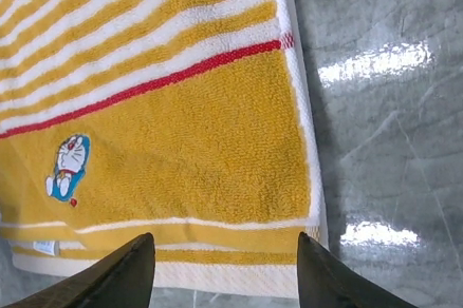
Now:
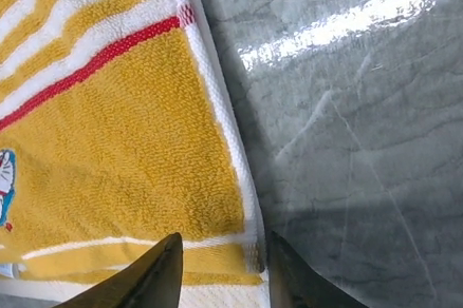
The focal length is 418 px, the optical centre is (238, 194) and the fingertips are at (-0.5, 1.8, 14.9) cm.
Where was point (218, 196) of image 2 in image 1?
[288, 186]
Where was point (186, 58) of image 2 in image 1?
[282, 73]
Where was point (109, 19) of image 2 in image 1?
[220, 35]
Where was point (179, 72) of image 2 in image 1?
[275, 83]
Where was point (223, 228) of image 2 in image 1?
[288, 213]
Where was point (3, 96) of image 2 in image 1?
[92, 88]
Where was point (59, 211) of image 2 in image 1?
[132, 190]
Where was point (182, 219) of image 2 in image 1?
[253, 203]
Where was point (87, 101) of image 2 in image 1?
[178, 99]
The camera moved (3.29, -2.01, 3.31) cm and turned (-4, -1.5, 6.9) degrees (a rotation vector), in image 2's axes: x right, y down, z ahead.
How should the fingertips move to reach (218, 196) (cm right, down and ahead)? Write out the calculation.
Same point in image 1: (288, 186)
Lens distortion: small
Without the rotation = (288, 186) rotated by (4, 1.5, -6.9) degrees = (296, 150)
Parallax in x = 296 - 218 = 78 px
Pixels from centre = 296 - 238 = 58 px
Depth = (focal length * move right - pixels from centre * move ahead) / parallax = (418 * 3.29 - 58 * 3.31) / 78 = (1375.22 - 191.98) / 78 = 1183.24 / 78 = 15.2 cm
Right of the camera = (x - centre x) * depth / focal length = (218 - 238) * 15.2 / 418 = -0.7 cm
Down from the camera = (y - centre y) * depth / focal length = (196 - 194) * 15.2 / 418 = 0.1 cm
From the fingertips = (right, down, depth) - fingertips = (-0.7, 0.1, 15.2) - (-0.5, 1.8, 14.9) = (-0.2, -1.7, 0.3) cm
Between the fingers? no
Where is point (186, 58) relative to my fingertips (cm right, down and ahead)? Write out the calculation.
Same point in image 1: (282, 73)
Lens distortion: small
Without the rotation = (282, 73) rotated by (4, 1.5, -6.9) degrees = (277, 35)
Parallax in x = 277 - 186 = 91 px
Pixels from centre = 277 - 238 = 39 px
Depth = (focal length * move right - pixels from centre * move ahead) / parallax = (418 * 3.29 - 39 * 3.31) / 91 = (1375.22 - 129.09) / 91 = 1246.13 / 91 = 13.7 cm
Right of the camera = (x - centre x) * depth / focal length = (186 - 238) * 13.7 / 418 = -1.7 cm
Down from the camera = (y - centre y) * depth / focal length = (58 - 194) * 13.7 / 418 = -4.5 cm
From the fingertips = (right, down, depth) - fingertips = (-1.7, -4.5, 13.7) - (-0.5, 1.8, 14.9) = (-1.2, -6.3, -1.2) cm
Between the fingers? no
